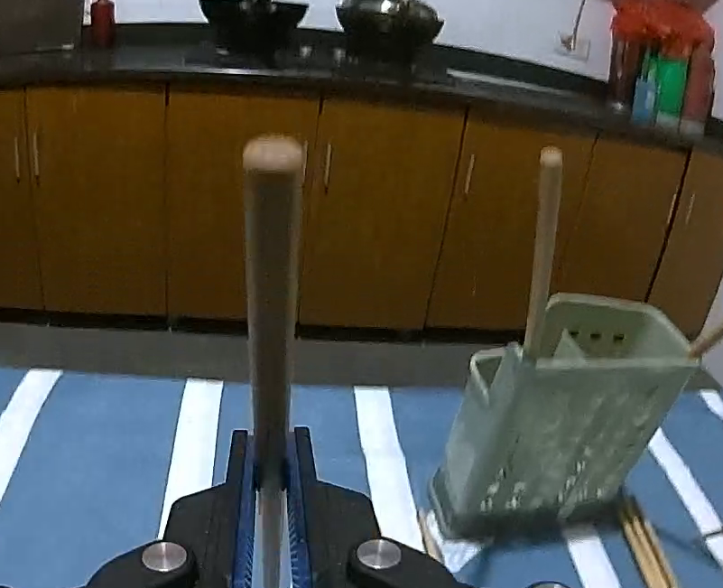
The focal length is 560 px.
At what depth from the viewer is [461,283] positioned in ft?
5.404

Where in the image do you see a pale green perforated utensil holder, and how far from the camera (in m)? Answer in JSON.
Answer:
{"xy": [562, 416], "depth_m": 0.285}

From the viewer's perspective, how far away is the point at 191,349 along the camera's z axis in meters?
1.526

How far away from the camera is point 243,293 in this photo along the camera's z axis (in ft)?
5.073

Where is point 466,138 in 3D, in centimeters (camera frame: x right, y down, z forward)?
(28.7, -41.0, 143.2)

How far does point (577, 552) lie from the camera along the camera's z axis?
12.98 inches

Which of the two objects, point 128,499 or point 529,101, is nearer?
point 128,499

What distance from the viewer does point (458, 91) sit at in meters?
1.386

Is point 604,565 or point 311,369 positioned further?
point 311,369

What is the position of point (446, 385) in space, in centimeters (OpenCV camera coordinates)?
(24.4, 25.5, 155.8)

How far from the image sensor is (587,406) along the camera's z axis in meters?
0.285

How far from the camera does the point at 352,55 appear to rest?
5.139 ft

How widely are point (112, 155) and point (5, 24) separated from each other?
0.827 metres

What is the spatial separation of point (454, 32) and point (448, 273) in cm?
89.3

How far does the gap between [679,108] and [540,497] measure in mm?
2046

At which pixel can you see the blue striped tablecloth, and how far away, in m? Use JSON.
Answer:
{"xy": [57, 489], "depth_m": 0.298}

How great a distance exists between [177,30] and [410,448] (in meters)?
1.727

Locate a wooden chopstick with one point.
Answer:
[271,299]

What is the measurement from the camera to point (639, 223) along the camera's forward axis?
5.364 ft

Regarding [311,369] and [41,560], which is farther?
[311,369]
